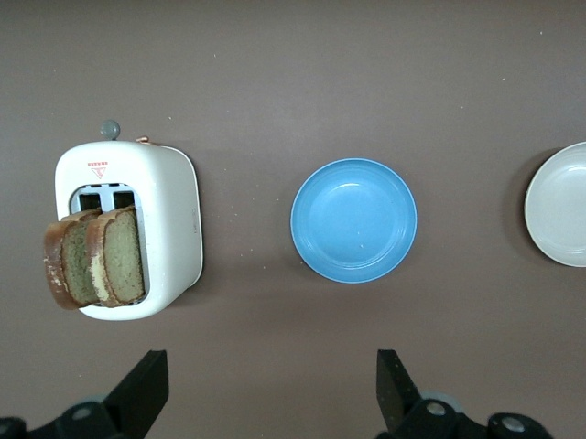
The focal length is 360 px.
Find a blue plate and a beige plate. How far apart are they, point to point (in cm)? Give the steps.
Blue plate: at (353, 219), depth ≈ 57.5 cm
Beige plate: at (563, 206), depth ≈ 56.0 cm
Difference in the image plane ≈ 33.4 cm
Depth difference = 57.5 − 56.0 = 1.5 cm
Distance = √(difference in the image plane² + depth difference²) = √(33.4² + 1.5²) = 33.4 cm
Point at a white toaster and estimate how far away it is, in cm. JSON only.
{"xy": [169, 229], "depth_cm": 45.1}
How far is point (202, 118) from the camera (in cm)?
56.5
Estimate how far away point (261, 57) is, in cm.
55.2
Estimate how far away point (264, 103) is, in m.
0.561
